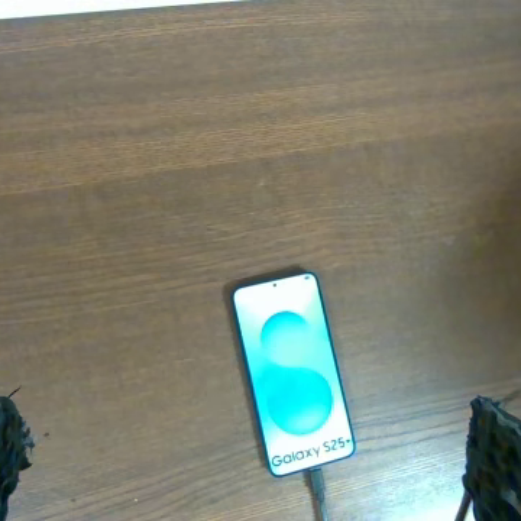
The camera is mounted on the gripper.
(1) Robot, how far are your fingertips from the phone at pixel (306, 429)? Use centimetres.
Solution: 31.1 cm
